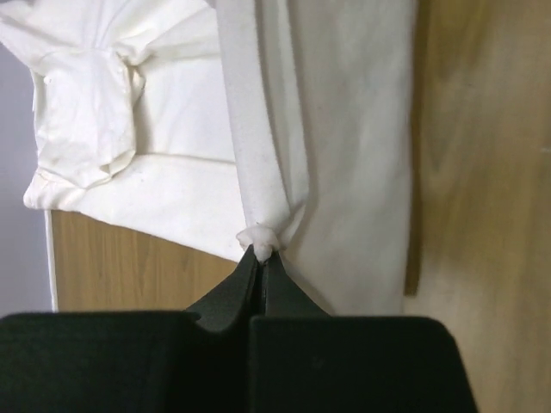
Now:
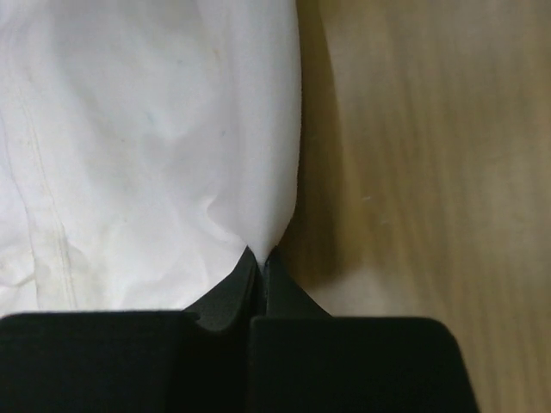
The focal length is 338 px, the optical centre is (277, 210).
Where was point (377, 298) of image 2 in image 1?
[512, 258]
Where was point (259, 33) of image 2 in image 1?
out of view
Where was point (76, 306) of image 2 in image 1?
[204, 184]
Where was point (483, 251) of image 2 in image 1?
out of view
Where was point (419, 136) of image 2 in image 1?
out of view
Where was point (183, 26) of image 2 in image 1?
out of view
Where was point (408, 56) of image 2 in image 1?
out of view
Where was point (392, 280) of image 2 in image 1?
[538, 244]
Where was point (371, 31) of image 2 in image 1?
out of view
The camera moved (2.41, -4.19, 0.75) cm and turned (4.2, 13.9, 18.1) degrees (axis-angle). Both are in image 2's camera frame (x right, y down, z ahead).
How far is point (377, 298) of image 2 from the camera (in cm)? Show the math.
Same point in image 1: (512, 258)
Lens distortion: small
Corrected for the turn = (512, 258) rotated by (-4.2, -13.9, -18.1) degrees = (414, 221)
Disparity in y = 221 - 298 = -77 px
Pixels from centre = 221 - 210 = 11 px
Depth = (focal length * move down - pixels from centre * move ahead) / disparity = (338 * (-4.19) - 11 * 0.75) / (-77) = (-1416.22 - 8.25) / (-77) = -1424.47 / (-77) = 18.5 cm
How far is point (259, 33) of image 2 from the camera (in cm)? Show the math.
Same point in image 1: out of view, so can't triangulate
Estimated depth ~ 14.8 cm
